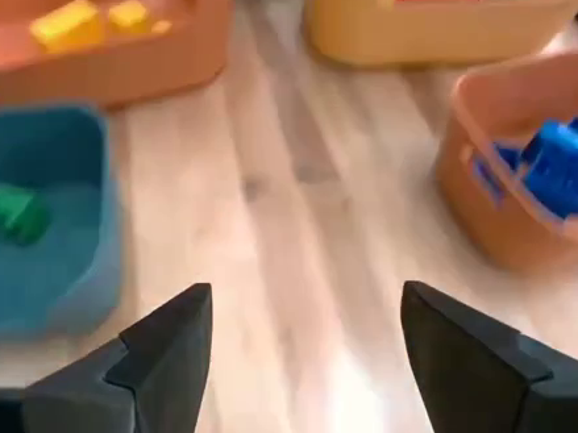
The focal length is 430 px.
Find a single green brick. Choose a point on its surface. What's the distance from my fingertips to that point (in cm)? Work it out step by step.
Where the fingertips would meet: pixel (305, 304), depth ≈ 10.9 cm
Single green brick: pixel (13, 211), depth ≈ 29.3 cm
Ahead = object depth − fingertip depth = 29.3 − 10.9 = 18.4 cm
Right of the fingertips ≈ -18.3 cm
Down from the fingertips ≈ -3.2 cm
Distance = √(ahead² + right² + down²) = √(18.4² + (-18.3)² + (-3.2)²) = 26.1 cm
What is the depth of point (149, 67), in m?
0.36
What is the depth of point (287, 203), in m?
0.34
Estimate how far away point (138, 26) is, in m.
0.41
